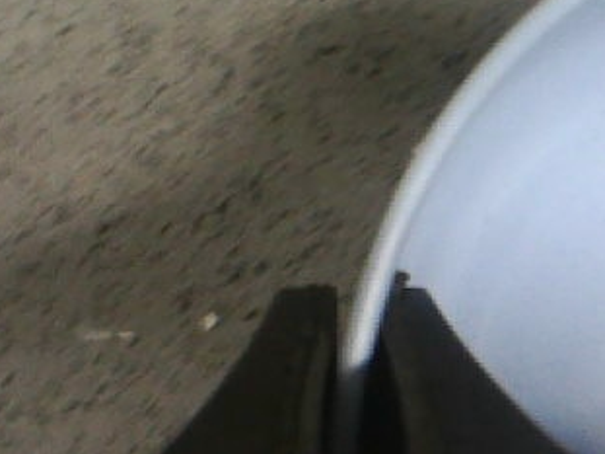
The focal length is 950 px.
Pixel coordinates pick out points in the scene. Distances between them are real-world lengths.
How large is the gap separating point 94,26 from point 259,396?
0.159m

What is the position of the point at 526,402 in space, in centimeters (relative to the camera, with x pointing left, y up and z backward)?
(-3.7, -2.8, -15.8)

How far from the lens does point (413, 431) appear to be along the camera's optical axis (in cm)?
8.7

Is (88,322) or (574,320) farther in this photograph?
(88,322)

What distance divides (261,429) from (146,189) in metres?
0.149

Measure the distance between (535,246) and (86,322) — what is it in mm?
114

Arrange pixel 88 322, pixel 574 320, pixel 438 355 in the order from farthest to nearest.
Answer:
pixel 88 322 > pixel 574 320 > pixel 438 355

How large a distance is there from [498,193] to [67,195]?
117 mm

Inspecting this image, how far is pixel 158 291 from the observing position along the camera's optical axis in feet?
0.745

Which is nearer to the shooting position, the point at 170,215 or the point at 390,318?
the point at 390,318

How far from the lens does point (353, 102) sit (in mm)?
236

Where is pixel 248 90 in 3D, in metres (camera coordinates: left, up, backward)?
(0.013, 0.033, -0.234)

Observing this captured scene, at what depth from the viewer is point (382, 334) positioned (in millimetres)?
109

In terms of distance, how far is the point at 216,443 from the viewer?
84mm

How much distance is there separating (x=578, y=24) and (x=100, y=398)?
14.3 centimetres

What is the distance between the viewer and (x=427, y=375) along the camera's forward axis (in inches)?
3.81

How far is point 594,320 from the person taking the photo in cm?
15.9

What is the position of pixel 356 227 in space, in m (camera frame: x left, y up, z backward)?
(-0.013, 0.000, -0.233)

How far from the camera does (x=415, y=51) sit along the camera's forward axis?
0.239 m

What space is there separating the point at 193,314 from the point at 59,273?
32 millimetres

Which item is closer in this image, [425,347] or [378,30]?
[425,347]

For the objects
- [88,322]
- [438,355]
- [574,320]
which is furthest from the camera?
[88,322]

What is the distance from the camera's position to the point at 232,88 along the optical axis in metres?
0.233
